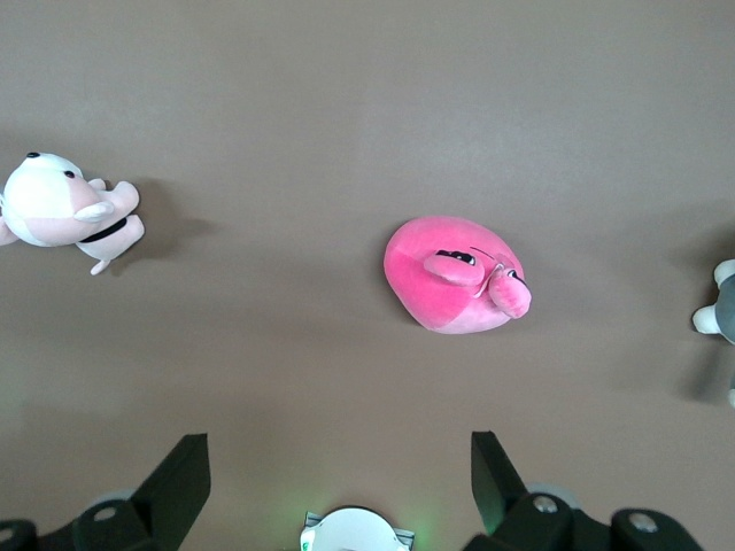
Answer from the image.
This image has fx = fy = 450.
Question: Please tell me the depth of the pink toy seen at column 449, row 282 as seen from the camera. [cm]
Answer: 50.2 cm

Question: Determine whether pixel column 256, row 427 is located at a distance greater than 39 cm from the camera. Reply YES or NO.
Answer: YES

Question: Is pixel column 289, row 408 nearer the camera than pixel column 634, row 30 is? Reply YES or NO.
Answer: NO

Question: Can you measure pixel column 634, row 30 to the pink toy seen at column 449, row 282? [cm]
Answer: 43.4 cm

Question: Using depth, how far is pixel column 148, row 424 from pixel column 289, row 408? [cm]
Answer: 24.8 cm

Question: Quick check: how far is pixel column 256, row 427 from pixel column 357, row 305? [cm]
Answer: 26.9 cm

